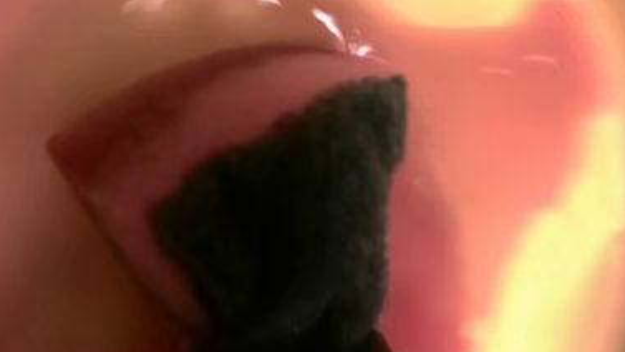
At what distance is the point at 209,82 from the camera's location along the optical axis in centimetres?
10.2

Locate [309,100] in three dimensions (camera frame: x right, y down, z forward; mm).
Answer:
(0, -14, 99)

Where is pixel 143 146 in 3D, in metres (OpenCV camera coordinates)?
(-0.030, -0.005, 0.099)

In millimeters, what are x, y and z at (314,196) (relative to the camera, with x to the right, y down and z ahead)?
(0, 4, 94)

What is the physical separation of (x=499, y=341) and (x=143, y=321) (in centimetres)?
7.7

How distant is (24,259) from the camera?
0.101 meters

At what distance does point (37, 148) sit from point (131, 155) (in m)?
0.018

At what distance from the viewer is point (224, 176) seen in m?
0.097

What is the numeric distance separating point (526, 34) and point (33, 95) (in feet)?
0.326

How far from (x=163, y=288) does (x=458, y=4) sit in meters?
0.082

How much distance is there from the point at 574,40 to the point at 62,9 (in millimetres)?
105

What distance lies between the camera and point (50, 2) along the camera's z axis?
0.324 feet

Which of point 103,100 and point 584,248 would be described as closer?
point 103,100

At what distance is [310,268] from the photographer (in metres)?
0.092

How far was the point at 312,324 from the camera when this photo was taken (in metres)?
0.090

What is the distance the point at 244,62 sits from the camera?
0.104 m

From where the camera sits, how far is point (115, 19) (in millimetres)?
101

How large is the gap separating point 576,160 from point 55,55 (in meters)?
0.110

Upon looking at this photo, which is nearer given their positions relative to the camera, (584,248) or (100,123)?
(100,123)

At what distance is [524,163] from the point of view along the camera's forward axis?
0.385ft

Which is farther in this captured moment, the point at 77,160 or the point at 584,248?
the point at 584,248
